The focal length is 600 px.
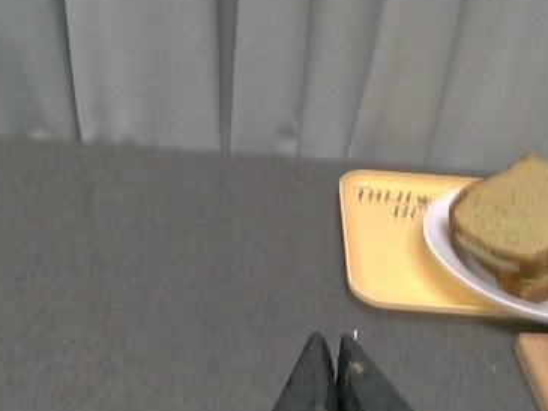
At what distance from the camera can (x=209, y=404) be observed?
416 millimetres

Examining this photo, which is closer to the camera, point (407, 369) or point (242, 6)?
point (407, 369)

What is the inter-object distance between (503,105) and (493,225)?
23.0 centimetres

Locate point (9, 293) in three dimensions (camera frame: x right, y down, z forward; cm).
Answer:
(-22.7, 7.6, 50.6)

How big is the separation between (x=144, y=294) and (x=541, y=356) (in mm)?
328

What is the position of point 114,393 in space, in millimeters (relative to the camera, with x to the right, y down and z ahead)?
(-114, 135, 419)

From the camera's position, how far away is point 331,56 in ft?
2.233

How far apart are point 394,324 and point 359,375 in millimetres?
434

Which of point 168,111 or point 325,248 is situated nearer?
point 325,248

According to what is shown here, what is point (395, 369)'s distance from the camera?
0.458 m

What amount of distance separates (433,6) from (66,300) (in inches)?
18.20

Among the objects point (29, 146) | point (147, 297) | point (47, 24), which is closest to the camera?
point (147, 297)

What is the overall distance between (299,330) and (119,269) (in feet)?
0.581

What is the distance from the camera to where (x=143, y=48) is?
2.255 feet

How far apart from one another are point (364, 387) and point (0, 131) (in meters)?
0.770

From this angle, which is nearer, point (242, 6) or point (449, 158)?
point (242, 6)

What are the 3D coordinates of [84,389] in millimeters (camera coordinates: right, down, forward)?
(-136, 132, 420)

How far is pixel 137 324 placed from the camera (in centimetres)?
48.1

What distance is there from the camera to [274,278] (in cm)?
54.4

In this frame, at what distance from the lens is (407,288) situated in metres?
0.542

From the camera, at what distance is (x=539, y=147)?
735mm

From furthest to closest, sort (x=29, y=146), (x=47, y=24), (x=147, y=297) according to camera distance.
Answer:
(x=29, y=146) → (x=47, y=24) → (x=147, y=297)

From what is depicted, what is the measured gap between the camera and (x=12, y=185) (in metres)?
0.656
